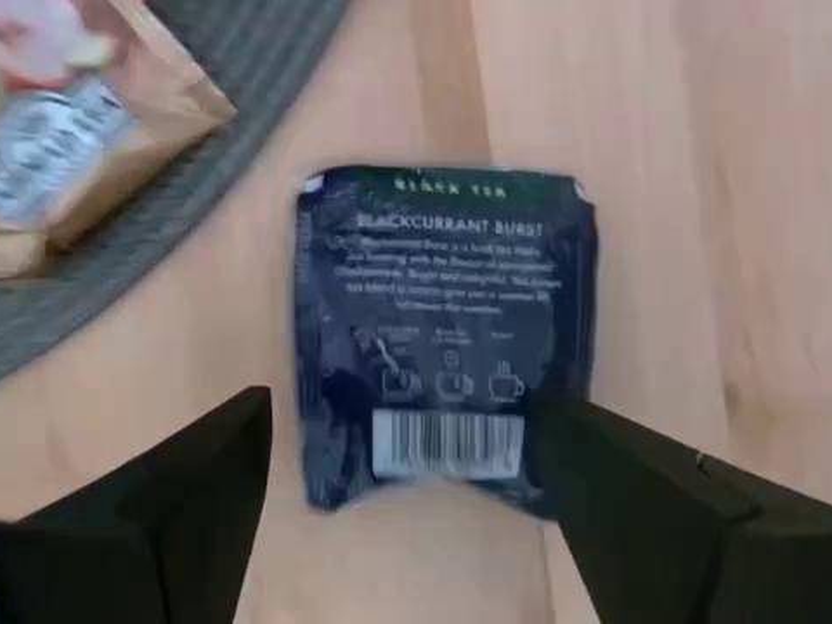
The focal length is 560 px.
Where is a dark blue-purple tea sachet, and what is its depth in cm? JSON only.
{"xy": [448, 252], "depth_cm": 11.6}
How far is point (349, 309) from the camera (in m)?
0.11
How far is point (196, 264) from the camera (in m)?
0.13
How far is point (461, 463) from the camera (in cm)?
11.2
